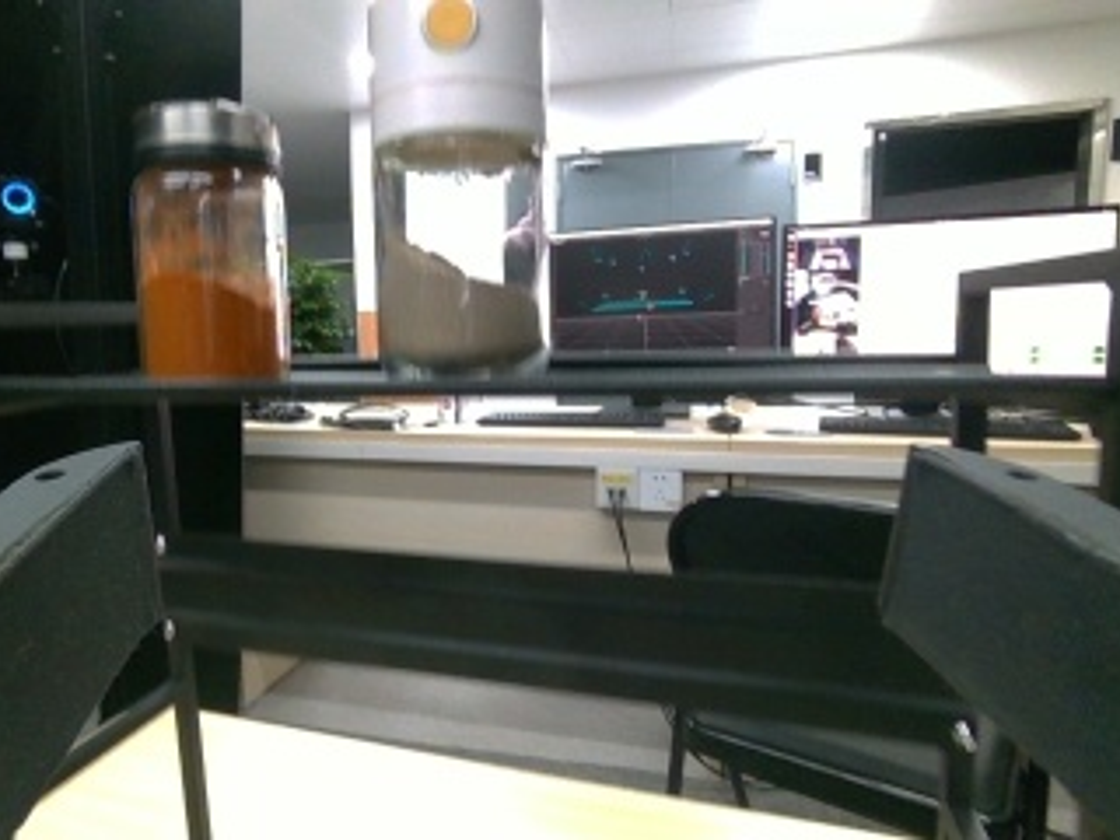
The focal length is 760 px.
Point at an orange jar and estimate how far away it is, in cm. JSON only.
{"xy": [208, 246], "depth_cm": 30.7}
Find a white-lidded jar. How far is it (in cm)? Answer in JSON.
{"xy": [460, 194], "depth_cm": 25.6}
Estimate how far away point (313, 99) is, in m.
3.64
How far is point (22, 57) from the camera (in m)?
1.53
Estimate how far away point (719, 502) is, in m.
0.97
